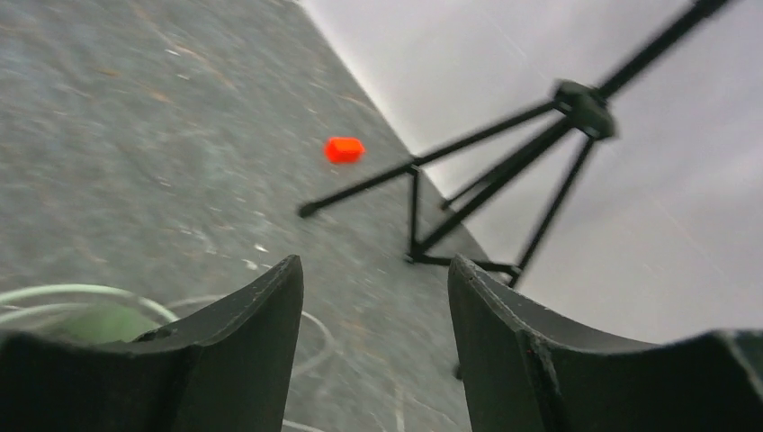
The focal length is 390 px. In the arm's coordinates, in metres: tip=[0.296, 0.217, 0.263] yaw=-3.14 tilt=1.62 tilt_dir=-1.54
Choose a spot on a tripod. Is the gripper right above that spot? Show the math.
Tripod: at (578, 101)
Where the gripper would land: (210, 419)
Gap right in the picture: about 0.170 m
Gap up in the picture: about 0.201 m
Picture right, in the arm's axes = (cos(yaw), sin(yaw)) = (cos(-3.14), sin(-3.14)) = (-1.000, -0.002)
Picture up, in the arm's axes = (-sin(yaw), cos(yaw)) = (0.002, -1.000)
Move = gap right * picture right + gap up * picture up = 0.170 * (-1.000, -0.002) + 0.201 * (0.002, -1.000) = (-0.170, -0.201) m
Target = tip + move = (0.296, 0.217) + (-0.170, -0.201) = (0.126, 0.016) m
Distance to move = sqrt((-0.170)^2 + (-0.201)^2) = 0.263 m
Lined up (within 0.02 m)? 0.263 >= 0.02, so no
